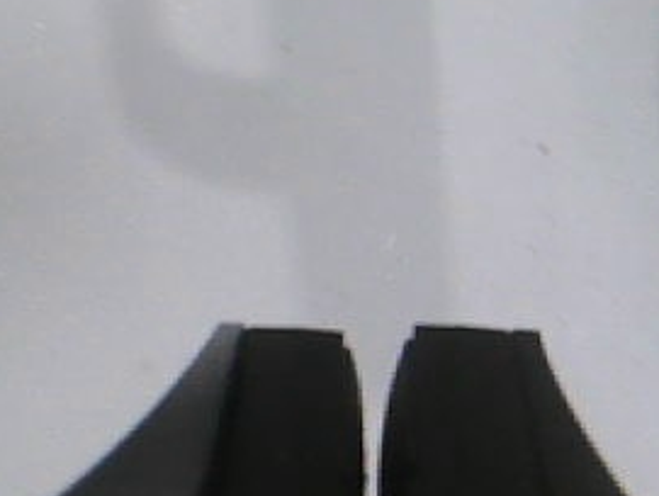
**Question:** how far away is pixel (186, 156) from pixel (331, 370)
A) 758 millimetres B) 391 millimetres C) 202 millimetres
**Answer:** C

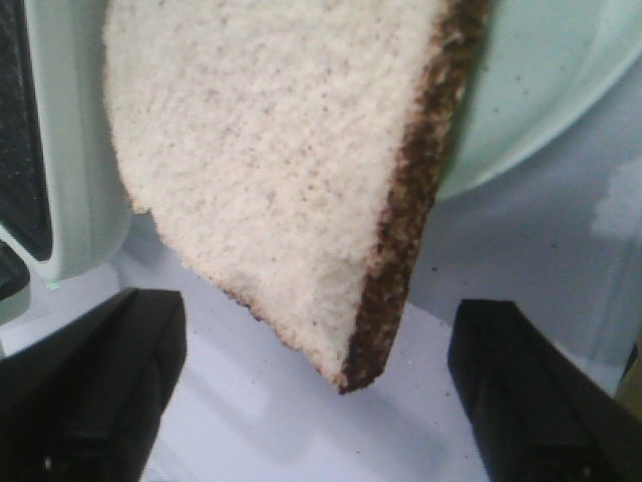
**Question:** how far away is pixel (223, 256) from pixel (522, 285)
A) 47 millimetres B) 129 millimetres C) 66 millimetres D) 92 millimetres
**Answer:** D

